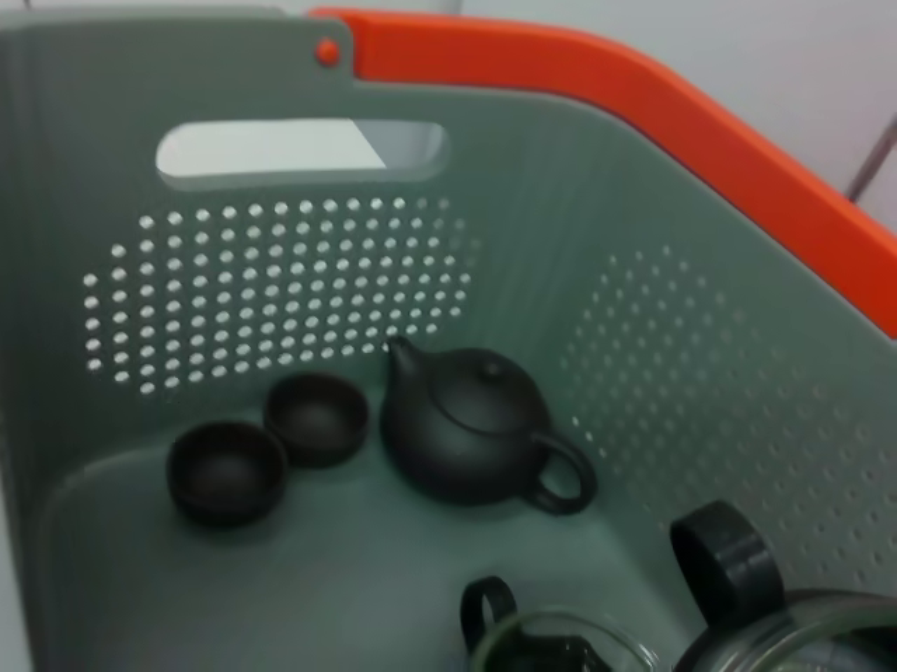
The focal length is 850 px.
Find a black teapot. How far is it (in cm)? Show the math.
Pixel: (466, 420)
Edge pixels: (483, 503), (499, 356)
Apparent span = √((499 − 483)² + (503 − 356)²) = 148 px
True span ≈ 7.0 cm
Distance = focal length × true span / apparent span = 850 × 7.0 / 148 = 40.2 cm
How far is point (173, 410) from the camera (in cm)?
37.7
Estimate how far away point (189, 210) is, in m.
0.311
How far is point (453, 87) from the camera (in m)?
0.329
